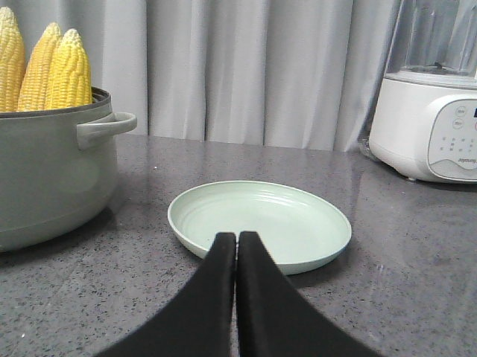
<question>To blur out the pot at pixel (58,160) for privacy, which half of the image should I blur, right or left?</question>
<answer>left</answer>
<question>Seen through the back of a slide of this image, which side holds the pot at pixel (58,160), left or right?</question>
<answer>right</answer>
